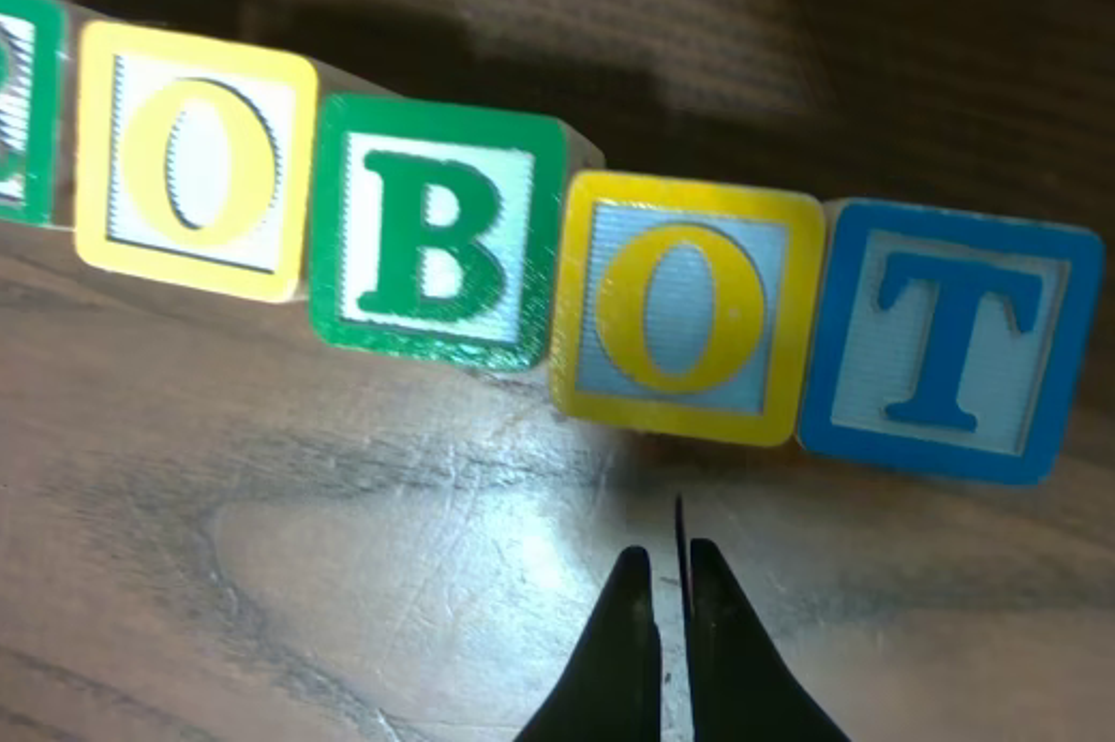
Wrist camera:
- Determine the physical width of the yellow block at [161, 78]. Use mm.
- 29 mm
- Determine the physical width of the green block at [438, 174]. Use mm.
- 30 mm
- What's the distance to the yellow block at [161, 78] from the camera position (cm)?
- 8.1 cm
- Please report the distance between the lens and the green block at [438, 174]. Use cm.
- 8.1 cm
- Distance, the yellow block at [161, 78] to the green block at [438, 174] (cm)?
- 3.5 cm
